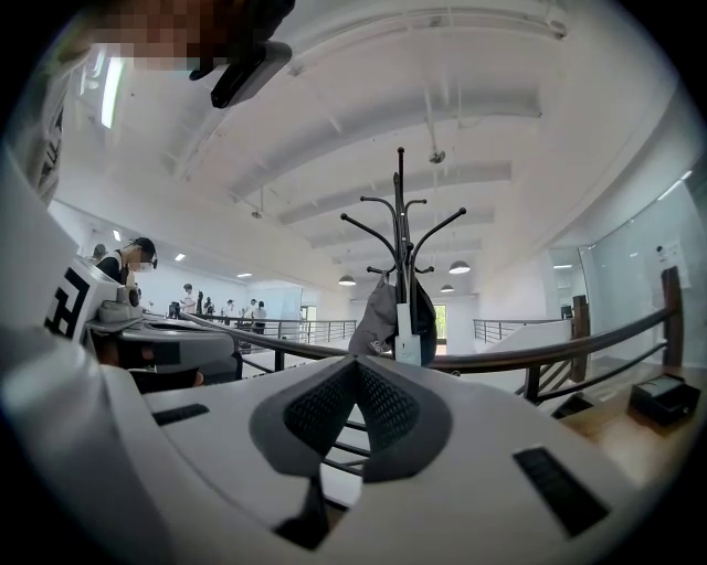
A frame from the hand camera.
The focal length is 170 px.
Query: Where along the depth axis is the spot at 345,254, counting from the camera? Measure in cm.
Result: 578.8 cm
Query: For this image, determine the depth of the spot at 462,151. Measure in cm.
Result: 210.5 cm
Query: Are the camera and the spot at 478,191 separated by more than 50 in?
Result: Yes
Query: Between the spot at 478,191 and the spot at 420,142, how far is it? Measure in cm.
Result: 178.0 cm
